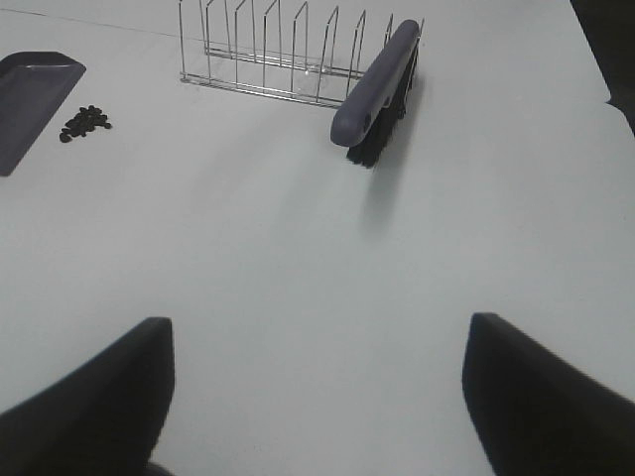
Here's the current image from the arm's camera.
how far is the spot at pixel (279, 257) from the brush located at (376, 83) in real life 0.183 m
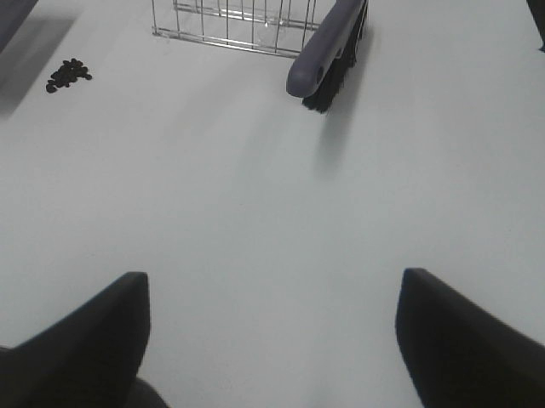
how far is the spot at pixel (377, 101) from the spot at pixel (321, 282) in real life 0.282 m
